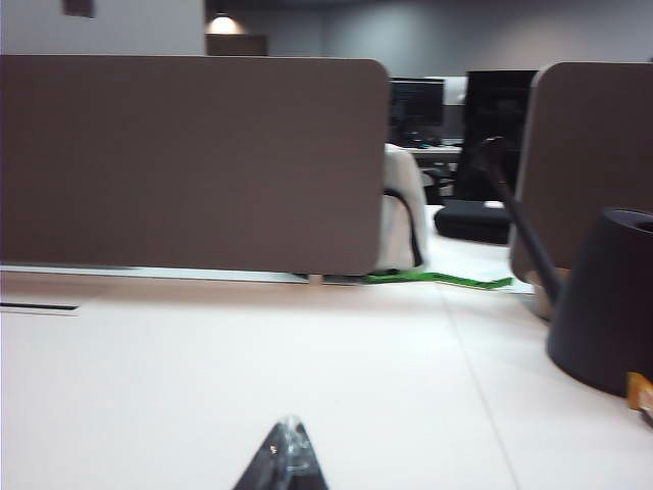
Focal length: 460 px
Of the two, the point at 112,202 and the point at 508,115, the farther is the point at 508,115.
The distance from the point at 127,297 to the point at 243,443 is 39 centimetres.
Comparing how far the point at 127,297 and the point at 243,443 are from the camera, the nearer is the point at 243,443.
